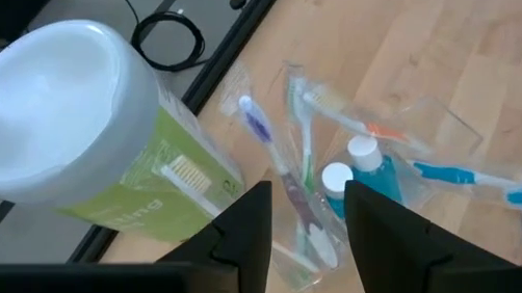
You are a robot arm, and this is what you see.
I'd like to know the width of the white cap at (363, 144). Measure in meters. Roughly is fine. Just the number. 0.02
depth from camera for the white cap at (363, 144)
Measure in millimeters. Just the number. 254
